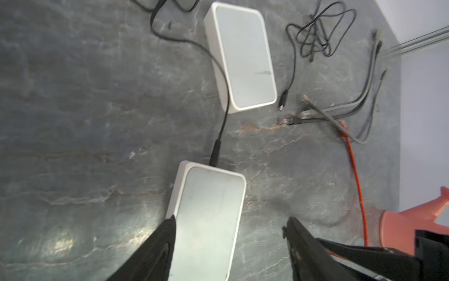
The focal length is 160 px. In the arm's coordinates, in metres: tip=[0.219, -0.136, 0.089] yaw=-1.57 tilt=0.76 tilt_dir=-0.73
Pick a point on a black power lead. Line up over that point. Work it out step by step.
Black power lead: at (152, 11)
Spot straight below the gripper: (192, 204)
Gap right in the image ≈ -0.035 m
Gap up in the image ≈ 0.167 m
Image right, in the arm's axes = (cos(yaw), sin(yaw)) = (cos(-1.57), sin(-1.57)) = (0.001, -1.000)
Image up, in the arm's axes = (-sin(yaw), cos(yaw)) = (1.000, 0.001)
Move = gap right × image right + gap up × image up = -0.035 × (0.001, -1.000) + 0.167 × (1.000, 0.001) = (0.167, 0.035) m
Target = tip + move = (0.219, -0.136) + (0.167, 0.035) = (0.386, -0.101) m
Length of the move = √(0.167² + 0.035²) = 0.171 m
Lined up before the move (within 0.02 m)? 0.171 ≥ 0.02, so no
